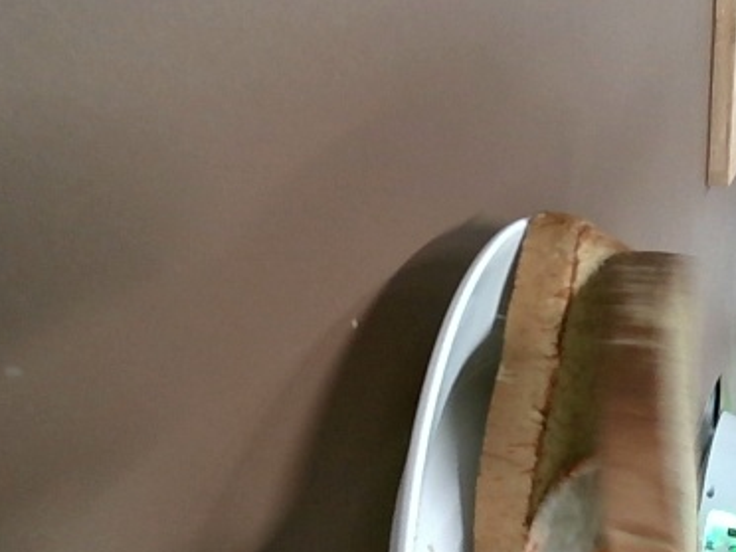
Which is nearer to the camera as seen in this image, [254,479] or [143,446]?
[143,446]

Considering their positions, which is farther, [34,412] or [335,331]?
[335,331]

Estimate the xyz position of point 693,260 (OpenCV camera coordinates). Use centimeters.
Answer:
(25.0, -1.3, 56.9)

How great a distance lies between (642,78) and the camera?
1.263 feet

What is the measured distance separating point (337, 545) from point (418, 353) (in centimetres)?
5.7

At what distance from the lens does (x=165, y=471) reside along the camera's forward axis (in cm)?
14.1

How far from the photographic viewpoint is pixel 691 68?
19.15 inches

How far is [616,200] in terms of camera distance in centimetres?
36.9

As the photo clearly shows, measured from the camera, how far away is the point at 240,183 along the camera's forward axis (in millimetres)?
151

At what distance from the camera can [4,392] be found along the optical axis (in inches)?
4.52

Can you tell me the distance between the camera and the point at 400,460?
0.697ft

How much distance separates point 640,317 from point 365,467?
82 mm

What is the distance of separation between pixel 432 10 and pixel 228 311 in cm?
10.4

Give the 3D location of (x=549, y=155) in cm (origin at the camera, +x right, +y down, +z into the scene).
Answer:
(6.8, -4.5, 28.7)

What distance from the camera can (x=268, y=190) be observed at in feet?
0.517
